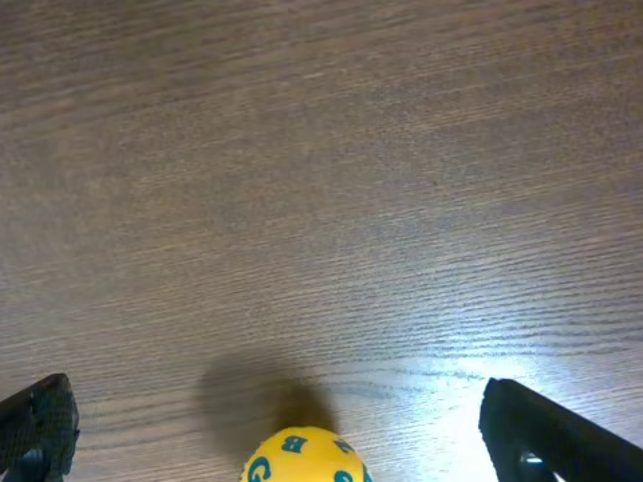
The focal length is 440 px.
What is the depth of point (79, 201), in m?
0.213
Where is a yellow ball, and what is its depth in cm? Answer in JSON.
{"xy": [304, 455], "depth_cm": 19.3}
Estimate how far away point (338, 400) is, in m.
0.235
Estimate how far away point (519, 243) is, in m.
0.219
